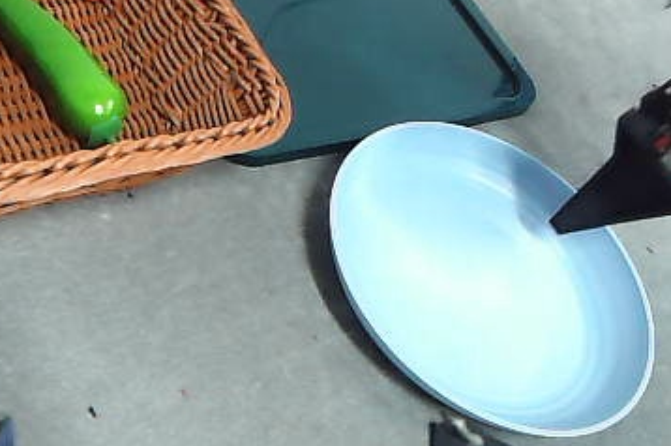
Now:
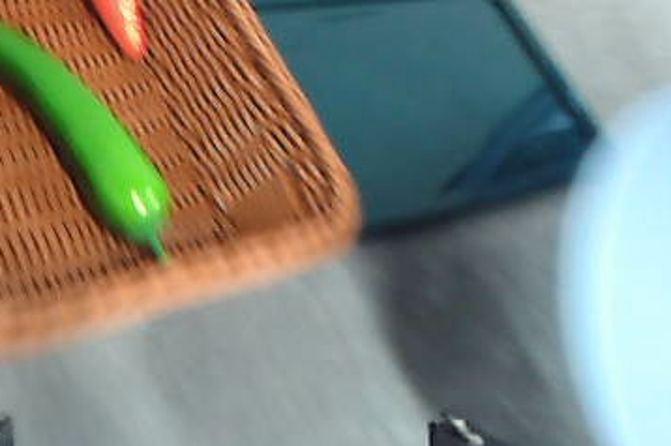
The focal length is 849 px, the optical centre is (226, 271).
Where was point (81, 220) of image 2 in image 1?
[48, 128]
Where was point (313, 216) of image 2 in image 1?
[252, 115]
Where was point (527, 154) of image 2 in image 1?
[458, 90]
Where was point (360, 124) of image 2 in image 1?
[303, 62]
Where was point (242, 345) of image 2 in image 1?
[196, 237]
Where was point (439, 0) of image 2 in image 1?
out of view
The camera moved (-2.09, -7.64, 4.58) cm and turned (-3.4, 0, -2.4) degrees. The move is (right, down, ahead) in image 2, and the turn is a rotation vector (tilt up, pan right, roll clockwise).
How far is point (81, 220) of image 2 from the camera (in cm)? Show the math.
In image 1: (48, 128)
Lens distortion: small
Without the rotation = (48, 128) rotated by (3.4, 0, 2.4) degrees = (53, 68)
Shift in y = 68 - 220 = -152 px
Pixels from centre = 68 - 271 = -203 px
Depth = (focal length * move down - pixels from centre * move ahead) / shift = (849 * (-7.64) - (-203) * 4.58) / (-152) = (-6486.36 - (-929.74)) / (-152) = -5556.62 / (-152) = 36.6 cm
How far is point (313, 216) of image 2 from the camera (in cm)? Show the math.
In image 1: (252, 115)
Lens distortion: small
Without the rotation = (252, 115) rotated by (3.4, 0, 2.4) degrees = (260, 64)
Shift in y = 64 - 216 = -152 px
Pixels from centre = 64 - 271 = -207 px
Depth = (focal length * move down - pixels from centre * move ahead) / shift = (849 * (-7.64) - (-207) * 4.58) / (-152) = (-6486.36 - (-948.06)) / (-152) = -5538.3 / (-152) = 36.4 cm
